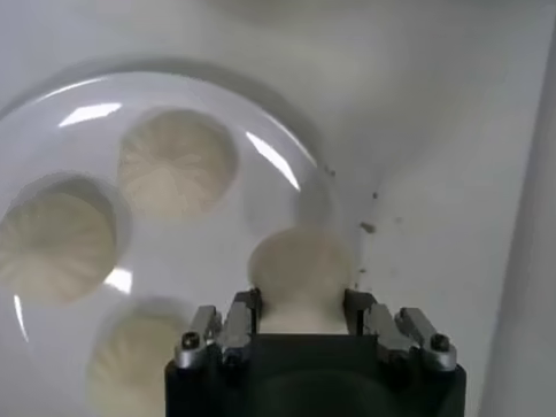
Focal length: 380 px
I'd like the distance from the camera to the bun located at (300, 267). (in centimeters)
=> 22.7
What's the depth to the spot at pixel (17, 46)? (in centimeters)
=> 29.4
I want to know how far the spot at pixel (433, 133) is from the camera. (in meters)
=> 0.348
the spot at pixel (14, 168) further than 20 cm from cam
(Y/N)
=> Y
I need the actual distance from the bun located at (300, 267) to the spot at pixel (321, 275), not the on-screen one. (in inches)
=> 0.5
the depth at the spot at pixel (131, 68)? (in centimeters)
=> 30.7
